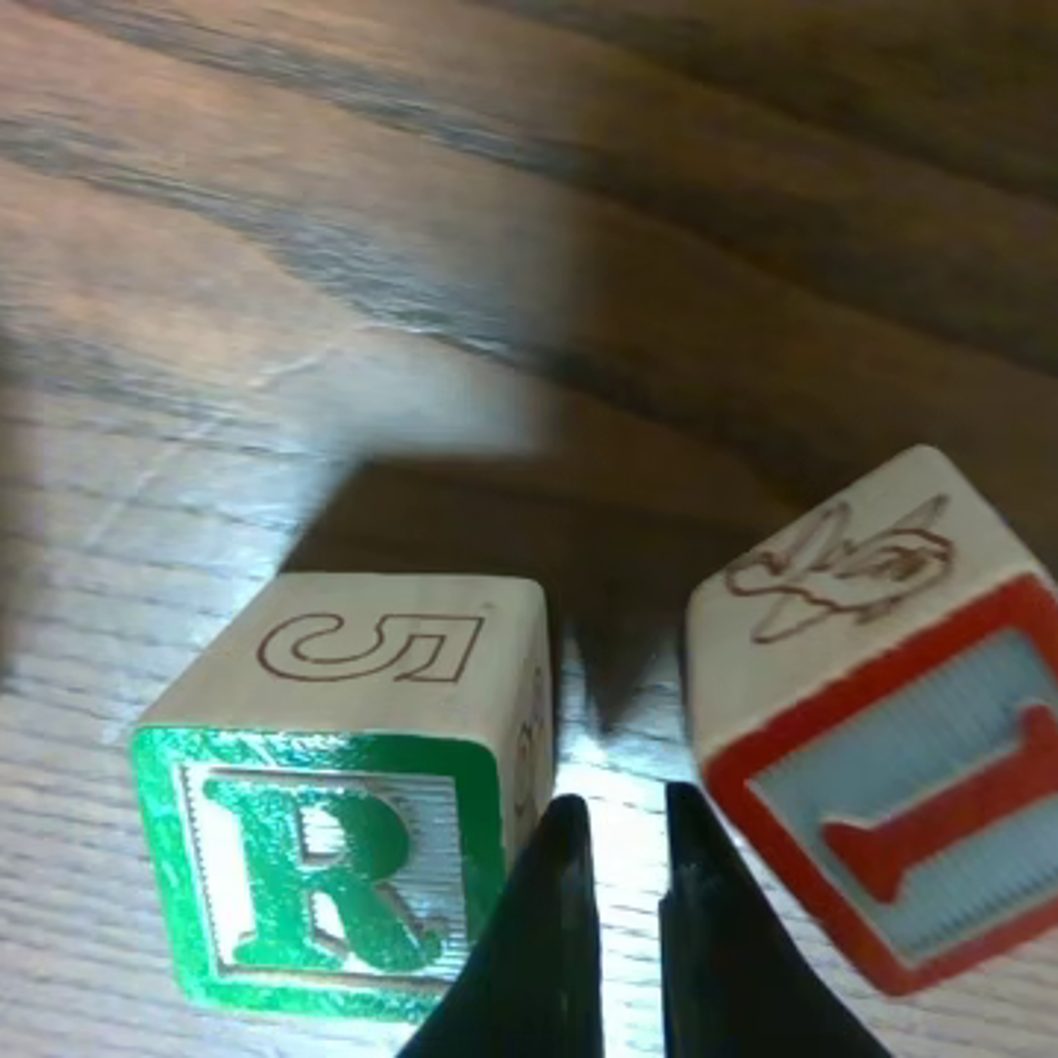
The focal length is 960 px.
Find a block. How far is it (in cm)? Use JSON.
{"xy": [938, 774], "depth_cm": 7.0}
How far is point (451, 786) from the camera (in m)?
0.077
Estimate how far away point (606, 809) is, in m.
0.110
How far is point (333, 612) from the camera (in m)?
0.094
